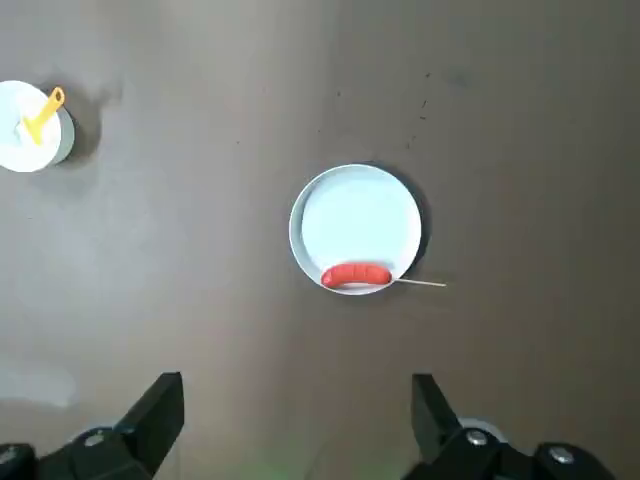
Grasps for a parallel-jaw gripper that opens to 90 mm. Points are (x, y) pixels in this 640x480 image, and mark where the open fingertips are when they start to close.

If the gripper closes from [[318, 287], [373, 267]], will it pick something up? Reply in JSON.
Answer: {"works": false, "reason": "finger_hits_object"}

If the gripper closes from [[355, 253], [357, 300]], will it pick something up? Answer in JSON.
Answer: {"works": true}

